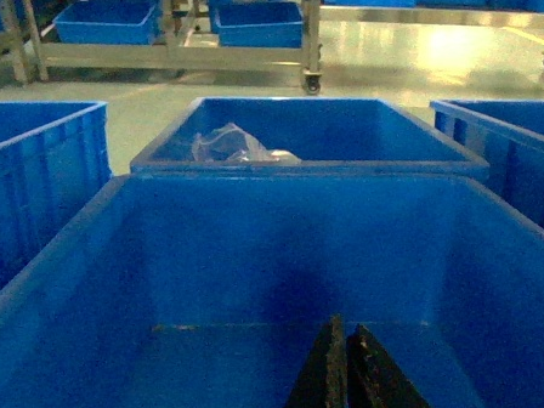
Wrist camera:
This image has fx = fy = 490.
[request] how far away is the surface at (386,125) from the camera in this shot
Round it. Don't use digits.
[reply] eighty-three centimetres
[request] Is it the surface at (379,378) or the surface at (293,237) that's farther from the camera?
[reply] the surface at (293,237)
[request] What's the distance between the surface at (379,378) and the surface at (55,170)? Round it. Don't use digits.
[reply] seventy centimetres
